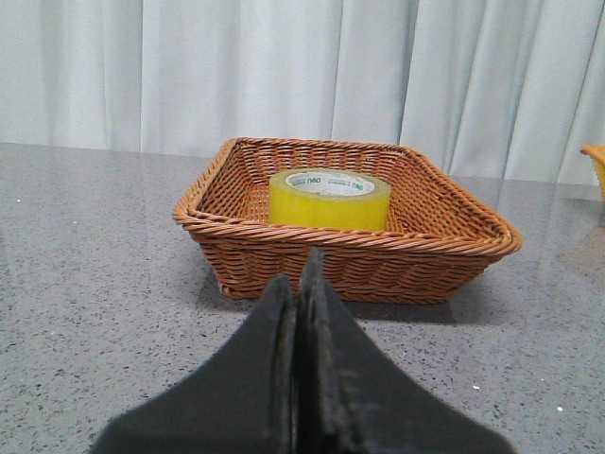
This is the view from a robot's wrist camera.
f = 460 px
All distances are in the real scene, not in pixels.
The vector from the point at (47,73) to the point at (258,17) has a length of 0.347 m.
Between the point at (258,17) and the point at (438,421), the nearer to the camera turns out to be the point at (438,421).
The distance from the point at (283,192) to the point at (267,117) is 0.404 m.
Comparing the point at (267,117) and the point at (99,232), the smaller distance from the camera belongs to the point at (99,232).
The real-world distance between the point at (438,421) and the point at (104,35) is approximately 0.785 m.
